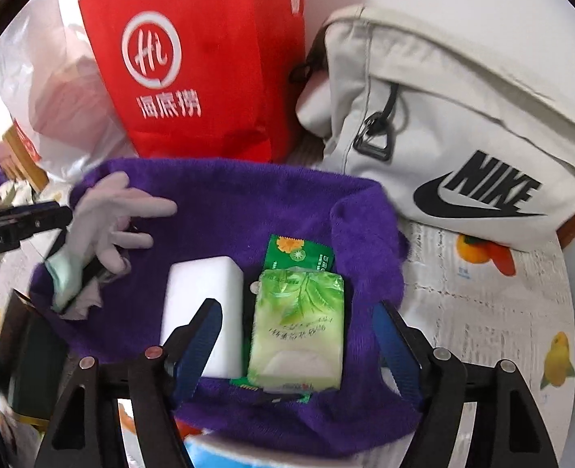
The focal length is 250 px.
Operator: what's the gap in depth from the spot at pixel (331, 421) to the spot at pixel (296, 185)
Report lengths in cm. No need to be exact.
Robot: 11 centimetres
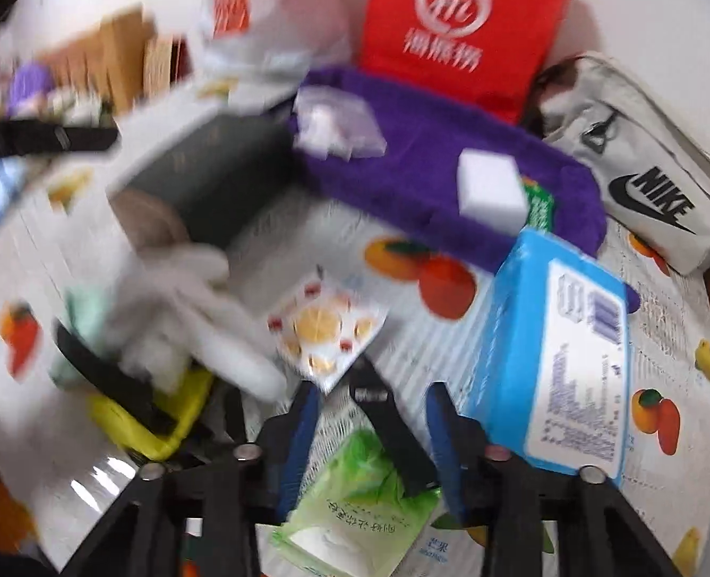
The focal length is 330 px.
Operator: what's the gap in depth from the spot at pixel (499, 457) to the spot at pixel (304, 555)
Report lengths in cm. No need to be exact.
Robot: 4 centimetres
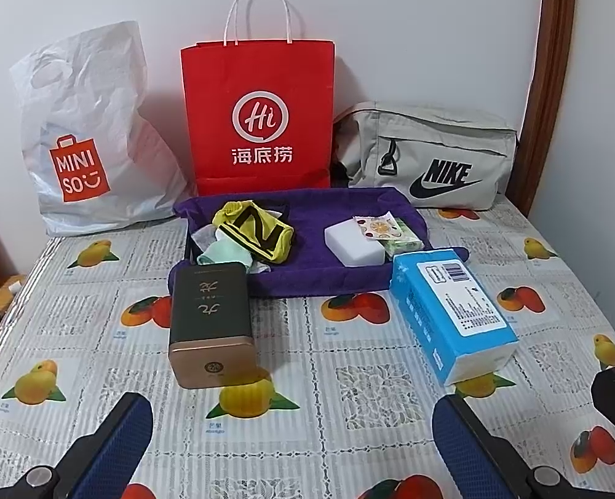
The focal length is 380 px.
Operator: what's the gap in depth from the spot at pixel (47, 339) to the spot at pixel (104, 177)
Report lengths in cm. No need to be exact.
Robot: 11 centimetres
